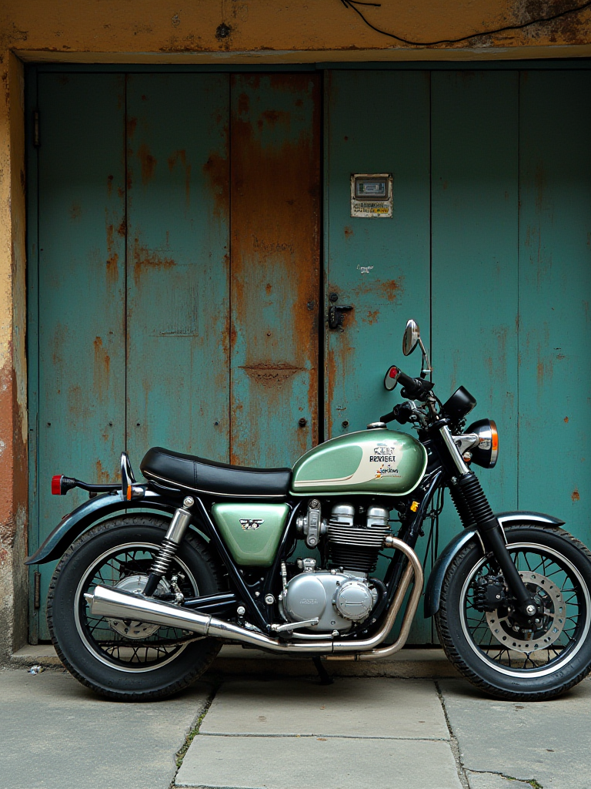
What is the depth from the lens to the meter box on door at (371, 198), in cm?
387.5
